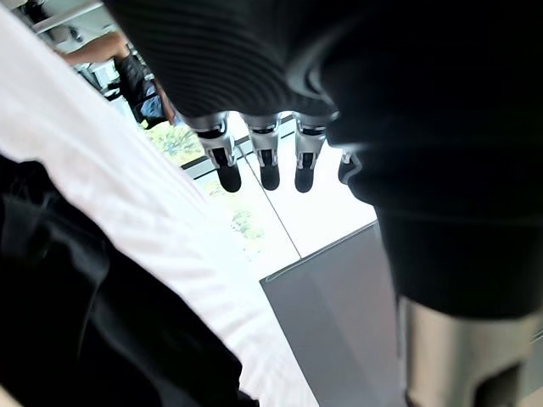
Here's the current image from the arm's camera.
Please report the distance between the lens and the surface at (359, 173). about 6.3 cm
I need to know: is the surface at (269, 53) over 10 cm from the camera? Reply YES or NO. NO
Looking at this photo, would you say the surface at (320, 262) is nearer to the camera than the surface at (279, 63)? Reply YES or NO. NO
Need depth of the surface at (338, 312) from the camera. about 176.4 cm
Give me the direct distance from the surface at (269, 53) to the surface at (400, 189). about 4.9 cm
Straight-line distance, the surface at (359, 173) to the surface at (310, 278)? about 187.6 cm
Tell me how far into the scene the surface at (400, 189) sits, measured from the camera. about 5.5 cm
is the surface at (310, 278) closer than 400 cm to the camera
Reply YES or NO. YES
